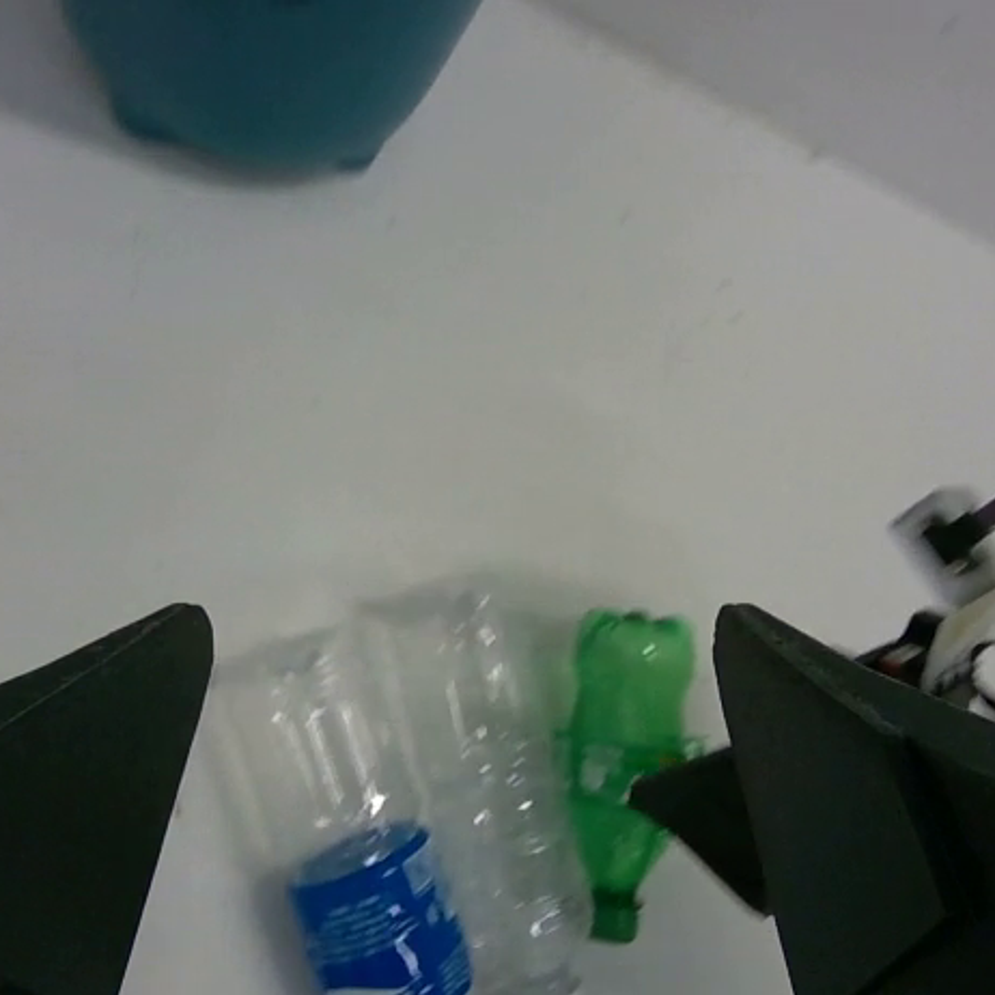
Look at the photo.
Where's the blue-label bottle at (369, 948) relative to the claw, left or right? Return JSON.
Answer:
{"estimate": "left"}
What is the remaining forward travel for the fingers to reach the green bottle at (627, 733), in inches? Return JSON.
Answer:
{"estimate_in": 3.9}
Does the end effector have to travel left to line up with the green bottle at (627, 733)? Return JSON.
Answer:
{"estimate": false}
